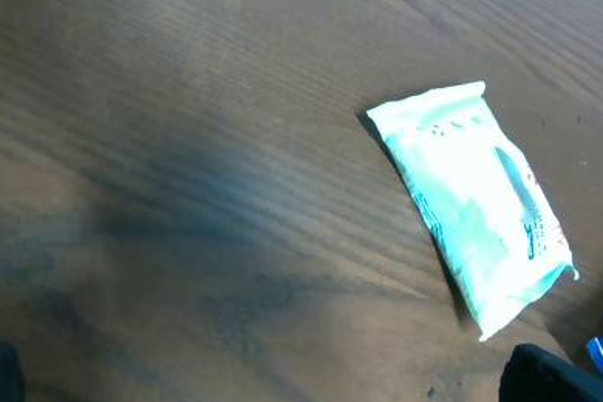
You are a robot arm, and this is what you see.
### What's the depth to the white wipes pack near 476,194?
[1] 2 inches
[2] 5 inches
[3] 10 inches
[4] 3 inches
[3] 10 inches

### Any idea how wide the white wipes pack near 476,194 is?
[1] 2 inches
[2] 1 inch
[1] 2 inches

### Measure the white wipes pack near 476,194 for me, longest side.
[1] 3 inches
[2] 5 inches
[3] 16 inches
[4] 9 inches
[2] 5 inches

